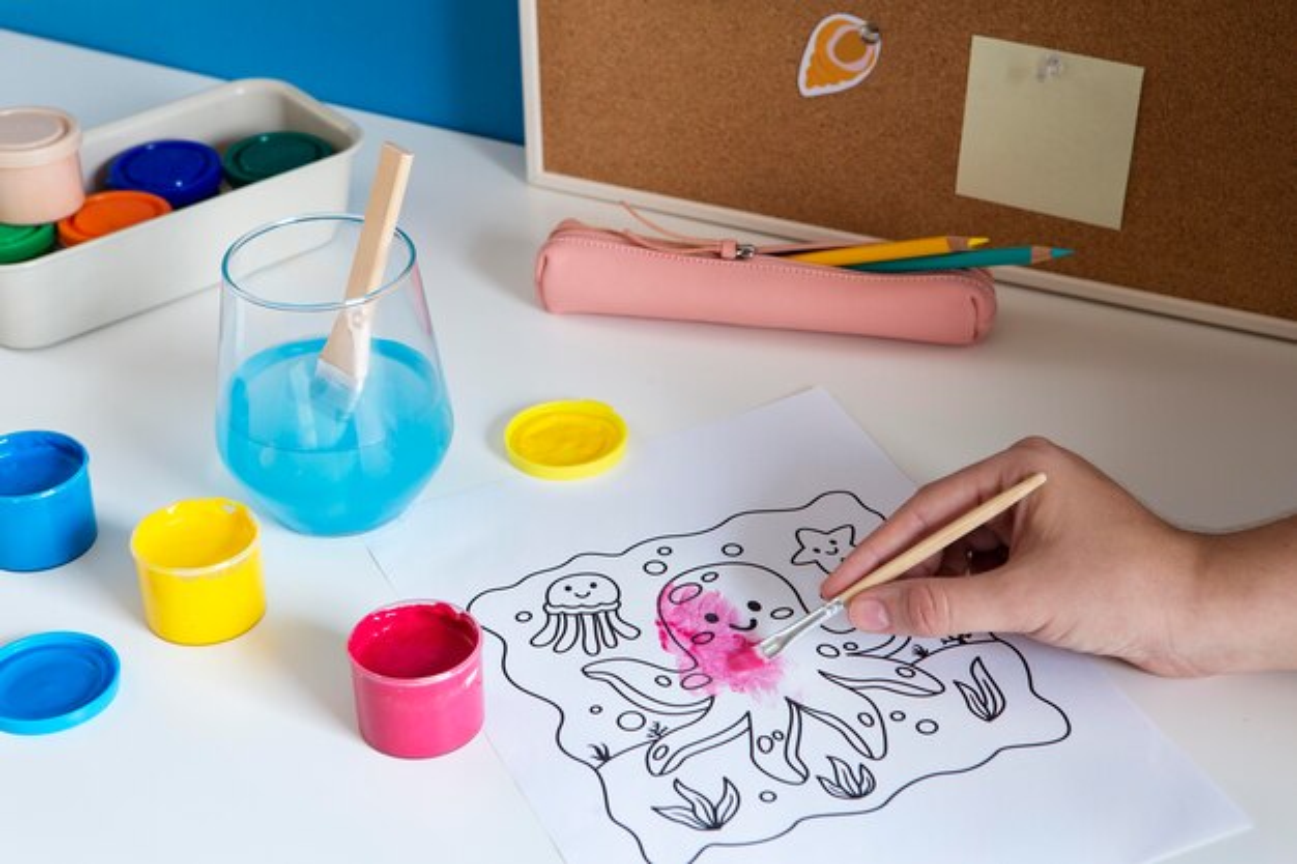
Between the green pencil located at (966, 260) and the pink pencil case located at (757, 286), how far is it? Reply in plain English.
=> Somewhere around 8.8 centimeters.
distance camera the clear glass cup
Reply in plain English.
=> About 98.7 centimeters.
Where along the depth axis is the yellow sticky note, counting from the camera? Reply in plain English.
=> About 110.4 centimeters.
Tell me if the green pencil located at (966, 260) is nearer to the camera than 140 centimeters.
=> Yes.
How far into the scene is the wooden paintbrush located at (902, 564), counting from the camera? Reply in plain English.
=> 95.5 centimeters, roughly.
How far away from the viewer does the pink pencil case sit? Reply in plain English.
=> It's about 110.0 centimeters away.
